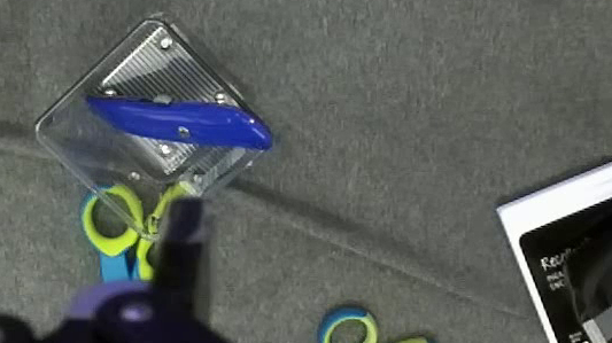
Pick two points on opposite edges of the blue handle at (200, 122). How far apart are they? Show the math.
True span ≈ 11.3 cm
Endpoints: (93, 111), (269, 130)
Apparent span = √((269 - 93)² + (130 - 111)²) = 177 px
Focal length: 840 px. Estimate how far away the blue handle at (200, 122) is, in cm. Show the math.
Distance from the camera = focal length · true span / apparent span = 840 · 11.3 / 177 = 53.6 cm
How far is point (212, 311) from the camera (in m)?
0.602
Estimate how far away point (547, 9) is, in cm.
53.0
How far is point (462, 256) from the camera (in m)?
0.589
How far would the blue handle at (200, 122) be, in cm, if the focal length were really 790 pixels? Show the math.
Distance from the camera = focal length · true span / apparent span = 790 · 11.3 / 177 = 50.4 cm
